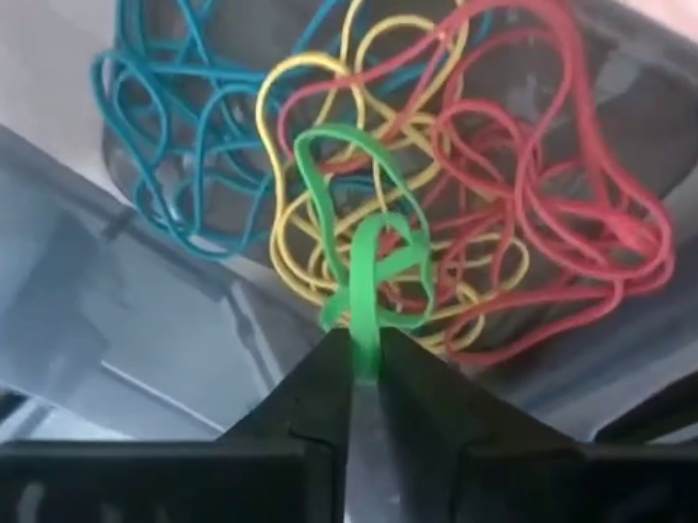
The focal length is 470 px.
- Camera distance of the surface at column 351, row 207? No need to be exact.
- Somewhere near 16cm.
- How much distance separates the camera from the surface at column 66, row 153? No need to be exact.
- I'd estimate 18cm.
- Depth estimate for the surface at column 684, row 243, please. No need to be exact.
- I'd say 16cm.
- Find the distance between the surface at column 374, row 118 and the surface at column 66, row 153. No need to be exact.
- approx 12cm
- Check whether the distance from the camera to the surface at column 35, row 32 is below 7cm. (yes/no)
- no
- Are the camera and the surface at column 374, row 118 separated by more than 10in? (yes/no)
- no
